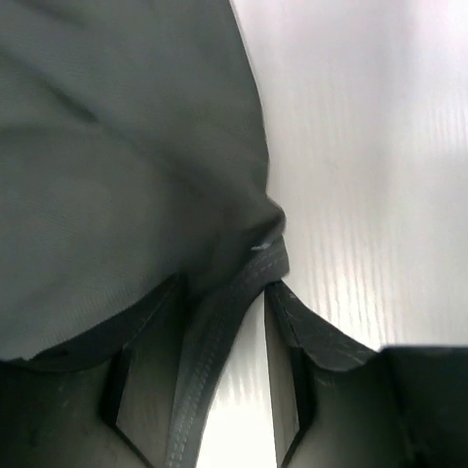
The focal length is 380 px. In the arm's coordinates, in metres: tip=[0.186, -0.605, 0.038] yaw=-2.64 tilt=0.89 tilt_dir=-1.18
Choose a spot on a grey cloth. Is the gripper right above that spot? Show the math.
Grey cloth: pixel (99, 151)
Going straight down, the gripper lands at: (224, 283)
Gap right in the image ≈ -0.046 m
Gap up in the image ≈ 0.049 m
Image right, in the arm's axes = (cos(yaw), sin(yaw)) = (cos(-2.64), sin(-2.64)) = (-0.877, -0.481)
Image up, in the arm's axes = (-sin(yaw), cos(yaw)) = (0.481, -0.877)
Move = gap right · image right + gap up · image up = -0.046 · (-0.877, -0.481) + 0.049 · (0.481, -0.877) = (0.064, -0.021) m
Target = tip + move = (0.186, -0.605) + (0.064, -0.021) = (0.250, -0.626) m
Length of the move = √(0.064² + (-0.021)²) = 0.067 m
Lined up (within 0.02 m)? 0.067 ≥ 0.02, so no
